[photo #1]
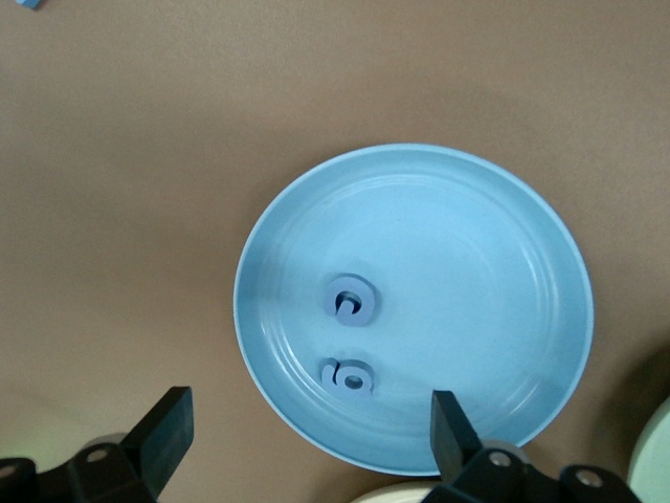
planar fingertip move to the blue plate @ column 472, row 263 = Right 8.7 cm, up 5.2 cm
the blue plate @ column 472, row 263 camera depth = 23.1 cm
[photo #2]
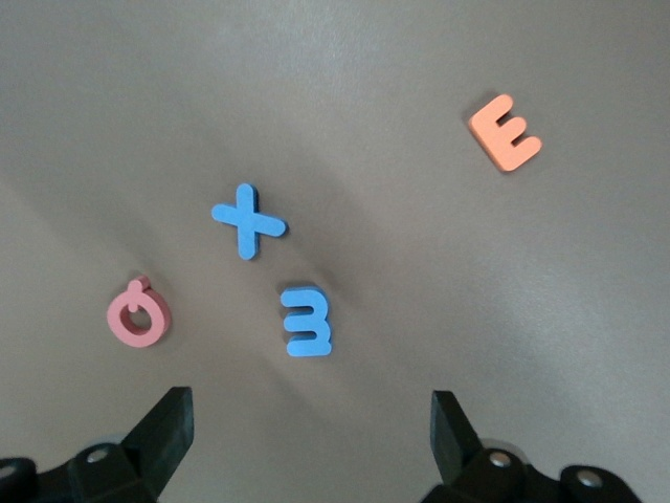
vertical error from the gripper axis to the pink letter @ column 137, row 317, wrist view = Up 2.2 cm
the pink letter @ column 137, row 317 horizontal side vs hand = Left
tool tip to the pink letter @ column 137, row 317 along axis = 6.6 cm
